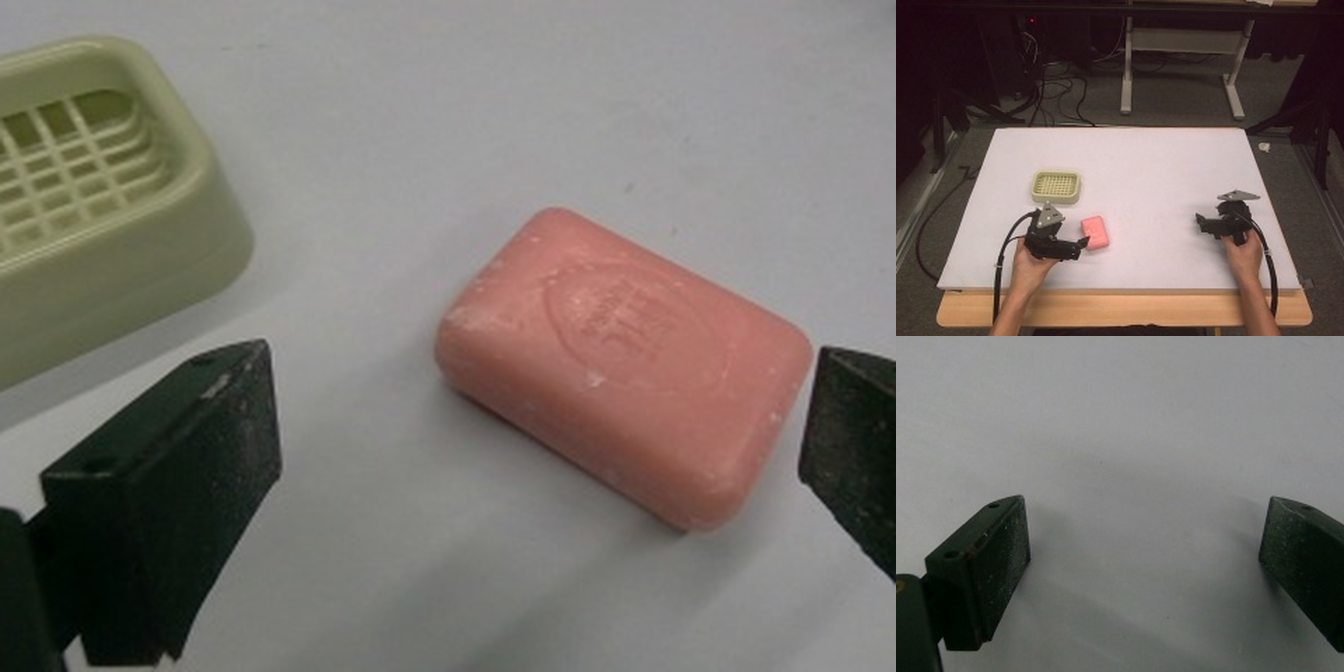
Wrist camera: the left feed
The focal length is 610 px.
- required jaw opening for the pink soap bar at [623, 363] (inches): 2
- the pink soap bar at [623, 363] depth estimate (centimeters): 13
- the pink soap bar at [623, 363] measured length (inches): 3
